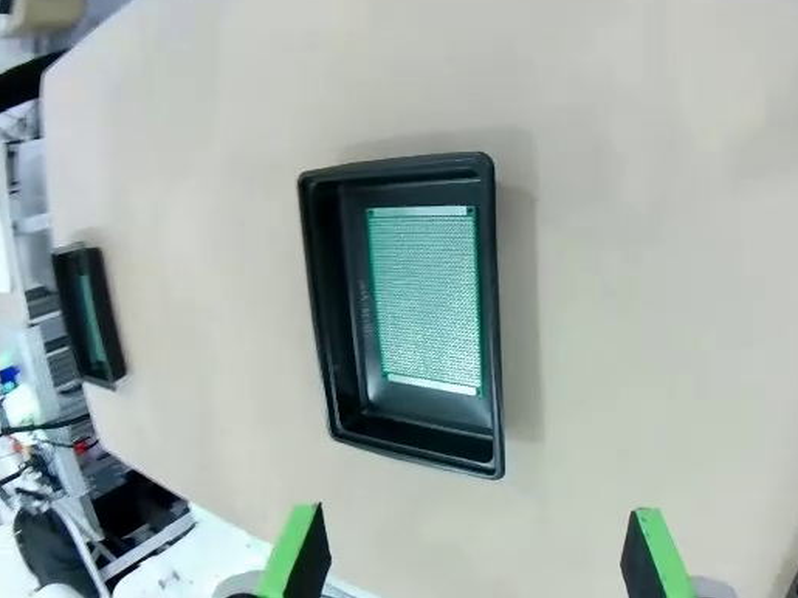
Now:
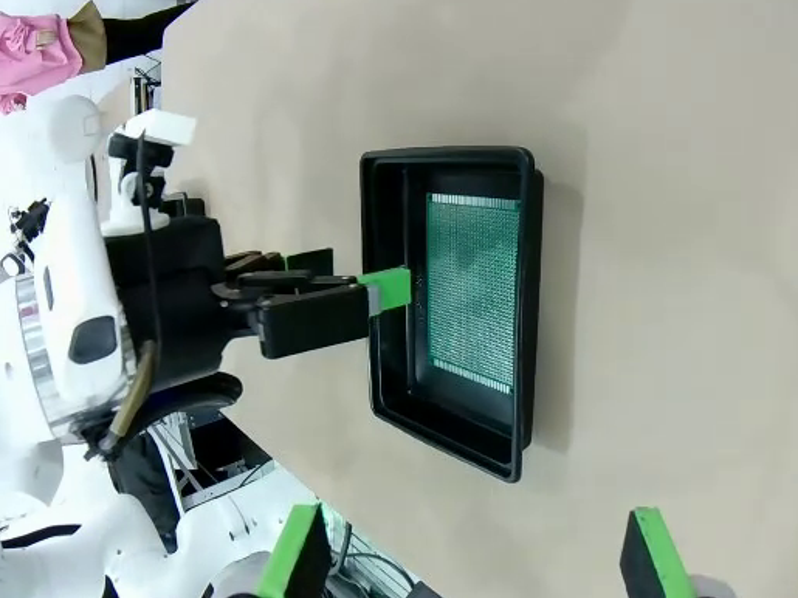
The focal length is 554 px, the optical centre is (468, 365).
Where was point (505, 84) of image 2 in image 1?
[448, 94]
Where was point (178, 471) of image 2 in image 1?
[89, 544]
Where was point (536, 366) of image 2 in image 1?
[501, 363]
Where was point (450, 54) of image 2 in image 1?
[385, 70]
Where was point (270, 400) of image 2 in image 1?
[197, 449]
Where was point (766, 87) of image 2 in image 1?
[706, 82]
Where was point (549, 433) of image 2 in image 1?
[520, 427]
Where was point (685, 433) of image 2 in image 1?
[659, 401]
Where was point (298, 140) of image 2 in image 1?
[212, 171]
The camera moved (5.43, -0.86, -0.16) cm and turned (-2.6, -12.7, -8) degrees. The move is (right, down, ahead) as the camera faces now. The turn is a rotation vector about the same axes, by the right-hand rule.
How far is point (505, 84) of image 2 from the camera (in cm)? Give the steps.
Match in image 1: (448, 94)
Lens distortion: too large to triangulate
Estimated depth ≈ 28.3 cm
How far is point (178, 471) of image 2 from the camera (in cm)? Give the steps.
Match in image 1: (89, 544)
Lens distortion: too large to triangulate
Estimated depth ≈ 208.4 cm
